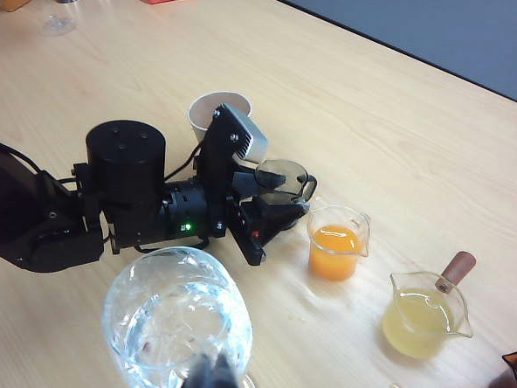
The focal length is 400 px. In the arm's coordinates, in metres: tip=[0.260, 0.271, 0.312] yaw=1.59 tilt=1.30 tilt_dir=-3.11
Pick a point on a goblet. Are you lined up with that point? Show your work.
Goblet: at (175, 336)
Where the gripper would land if lowered straight down: below the picture
Offset right in the picture ≈ -0.036 m
Offset up in the picture ≈ 0.056 m
Picture right, in the arm's axes = (cos(yaw), sin(yaw)) = (cos(1.59), sin(1.59)) = (-0.019, 1.000)
Picture up, in the arm's axes = (-sin(yaw), cos(yaw)) = (-1.000, -0.019)
Move = offset right × picture right + offset up × picture up = -0.036 × (-0.019, 1.000) + 0.056 × (-1.000, -0.019) = (-0.055, -0.037) m
Target = tip + move = (0.260, 0.271) + (-0.055, -0.037) = (0.205, 0.234) m
Length of the move = √((-0.055)² + (-0.037)²) = 0.066 m
Lined up (within 0.02 m)? 0.066 ≥ 0.02, so no
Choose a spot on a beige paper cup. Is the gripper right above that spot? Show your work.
Beige paper cup: at (201, 115)
Where the gripper would land if lowered straight down: below the picture
Offset right in the picture ≈ -0.065 m
Offset up in the picture ≈ 0.365 m
Picture right, in the arm's axes = (cos(yaw), sin(yaw)) = (cos(1.59), sin(1.59)) = (-0.019, 1.000)
Picture up, in the arm's axes = (-sin(yaw), cos(yaw)) = (-1.000, -0.019)
Move = offset right × picture right + offset up × picture up = -0.065 × (-0.019, 1.000) + 0.365 × (-1.000, -0.019) = (-0.364, -0.072) m
Target = tip + move = (0.260, 0.271) + (-0.364, -0.072) = (-0.104, 0.199) m
Length of the move = √((-0.364)² + (-0.072)²) = 0.371 m
Lined up (within 0.02 m)? 0.371 ≥ 0.02, so no
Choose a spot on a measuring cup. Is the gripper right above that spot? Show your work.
Measuring cup: at (284, 181)
Where the gripper would land if lowered straight down: below the picture
Offset right in the picture ≈ 0.032 m
Offset up in the picture ≈ 0.280 m
Picture right, in the arm's axes = (cos(yaw), sin(yaw)) = (cos(1.59), sin(1.59)) = (-0.019, 1.000)
Picture up, in the arm's axes = (-sin(yaw), cos(yaw)) = (-1.000, -0.019)
Move = offset right × picture right + offset up × picture up = 0.032 × (-0.019, 1.000) + 0.280 × (-1.000, -0.019) = (-0.281, 0.027) m
Target = tip + move = (0.260, 0.271) + (-0.281, 0.027) = (-0.021, 0.298) m
Length of the move = √((-0.281)² + 0.027²) = 0.282 m
Lined up (within 0.02 m)? 0.282 ≥ 0.02, so no
